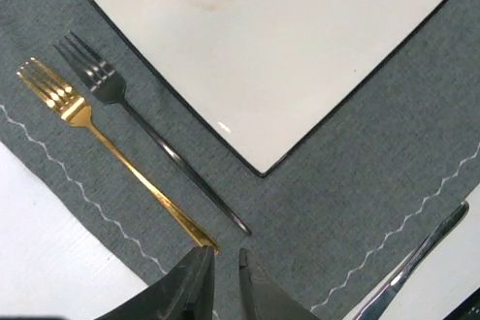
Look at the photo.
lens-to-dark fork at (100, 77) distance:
31.0 cm
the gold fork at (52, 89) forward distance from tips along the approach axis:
18.7 cm
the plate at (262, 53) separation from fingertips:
21.4 cm
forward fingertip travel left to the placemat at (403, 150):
16.5 cm
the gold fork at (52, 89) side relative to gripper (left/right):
Left
